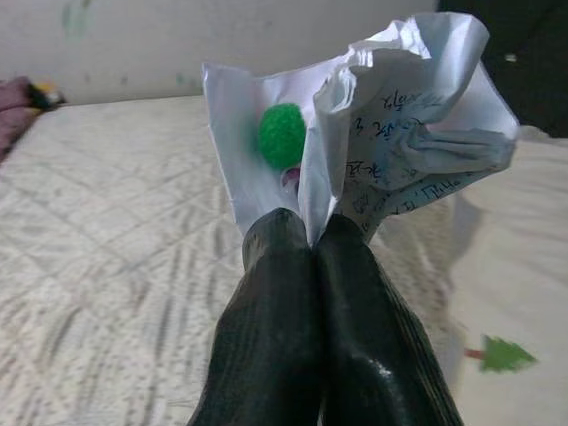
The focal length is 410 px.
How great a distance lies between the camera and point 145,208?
0.80 metres

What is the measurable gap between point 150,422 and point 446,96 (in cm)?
47.4

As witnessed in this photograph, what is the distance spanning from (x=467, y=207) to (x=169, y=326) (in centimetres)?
46.1

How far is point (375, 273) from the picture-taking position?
0.07 metres

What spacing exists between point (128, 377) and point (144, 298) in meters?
0.13

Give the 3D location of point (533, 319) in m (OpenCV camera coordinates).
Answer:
(0.241, 0.103, 0.402)

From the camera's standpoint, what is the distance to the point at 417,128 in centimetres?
11.5

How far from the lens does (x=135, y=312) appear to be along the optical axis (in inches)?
22.97

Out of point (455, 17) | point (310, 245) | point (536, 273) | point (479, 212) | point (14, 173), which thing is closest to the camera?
point (310, 245)

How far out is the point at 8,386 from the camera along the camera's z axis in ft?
1.63

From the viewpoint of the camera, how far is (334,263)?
0.245ft

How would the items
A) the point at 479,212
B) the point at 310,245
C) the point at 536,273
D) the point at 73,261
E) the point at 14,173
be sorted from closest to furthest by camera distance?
the point at 310,245, the point at 536,273, the point at 479,212, the point at 73,261, the point at 14,173

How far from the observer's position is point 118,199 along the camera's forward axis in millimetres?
830

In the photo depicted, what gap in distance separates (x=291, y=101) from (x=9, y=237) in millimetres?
804

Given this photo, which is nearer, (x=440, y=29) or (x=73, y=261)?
(x=440, y=29)

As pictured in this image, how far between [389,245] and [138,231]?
0.45 metres

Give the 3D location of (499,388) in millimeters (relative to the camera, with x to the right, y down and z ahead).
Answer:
(193, 158, 372)

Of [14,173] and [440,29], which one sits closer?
[440,29]

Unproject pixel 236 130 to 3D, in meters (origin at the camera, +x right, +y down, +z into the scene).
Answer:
(-0.015, -0.025, 0.123)

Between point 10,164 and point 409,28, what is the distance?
112.9cm

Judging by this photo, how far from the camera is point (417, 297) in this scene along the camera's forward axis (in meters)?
0.59

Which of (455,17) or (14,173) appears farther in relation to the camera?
(14,173)

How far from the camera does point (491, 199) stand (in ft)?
1.88
